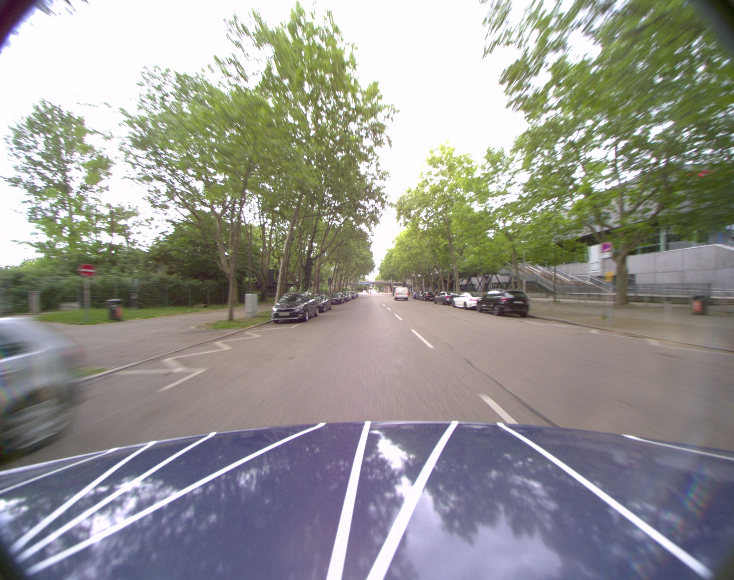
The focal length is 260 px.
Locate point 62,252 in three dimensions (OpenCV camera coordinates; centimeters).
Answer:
(-2378, -317, 2004)

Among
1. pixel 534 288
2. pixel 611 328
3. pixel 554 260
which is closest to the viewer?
pixel 611 328

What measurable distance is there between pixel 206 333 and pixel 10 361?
8.68 metres

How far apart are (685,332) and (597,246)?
170 inches

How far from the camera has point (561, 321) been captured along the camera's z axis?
12948 mm

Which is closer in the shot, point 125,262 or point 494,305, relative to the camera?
point 494,305

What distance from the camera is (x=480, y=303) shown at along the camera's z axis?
17921 millimetres

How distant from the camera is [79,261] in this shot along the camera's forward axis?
18561 millimetres

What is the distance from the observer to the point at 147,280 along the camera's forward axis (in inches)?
751

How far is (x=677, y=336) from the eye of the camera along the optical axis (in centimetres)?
874

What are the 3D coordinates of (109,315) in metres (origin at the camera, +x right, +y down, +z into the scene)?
(-12.64, 1.11, 12.59)

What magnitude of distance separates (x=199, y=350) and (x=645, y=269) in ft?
165

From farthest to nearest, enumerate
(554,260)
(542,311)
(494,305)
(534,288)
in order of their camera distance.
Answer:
1. (534,288)
2. (554,260)
3. (542,311)
4. (494,305)

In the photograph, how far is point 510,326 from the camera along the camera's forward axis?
35.3ft

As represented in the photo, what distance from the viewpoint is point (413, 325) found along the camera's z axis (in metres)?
11.0

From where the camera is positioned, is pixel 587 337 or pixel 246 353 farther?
pixel 587 337

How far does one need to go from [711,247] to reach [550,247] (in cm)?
1687

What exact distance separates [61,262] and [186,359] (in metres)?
21.4

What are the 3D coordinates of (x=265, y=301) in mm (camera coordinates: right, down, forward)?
(-13498, 1113, 33673)

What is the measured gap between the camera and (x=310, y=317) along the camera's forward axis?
14.3 metres

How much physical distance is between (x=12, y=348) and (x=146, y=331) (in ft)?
33.3

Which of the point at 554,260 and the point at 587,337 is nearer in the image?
the point at 587,337

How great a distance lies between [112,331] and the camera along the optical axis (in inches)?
426
